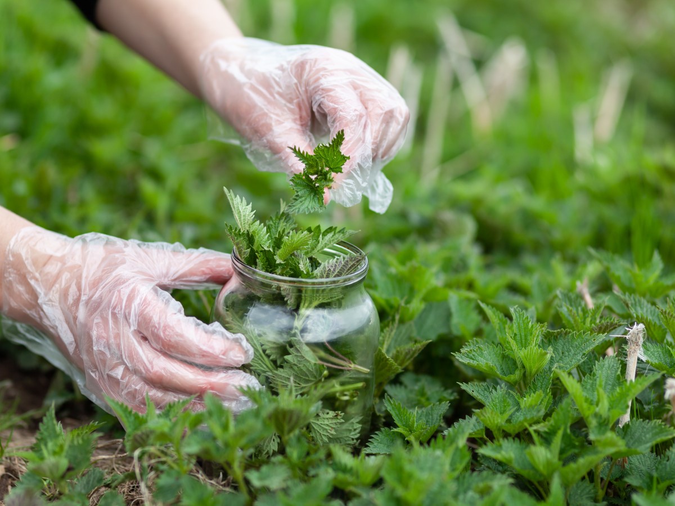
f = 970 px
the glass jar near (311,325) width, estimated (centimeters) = 9.9
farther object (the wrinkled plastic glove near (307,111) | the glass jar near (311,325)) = wrinkled plastic glove
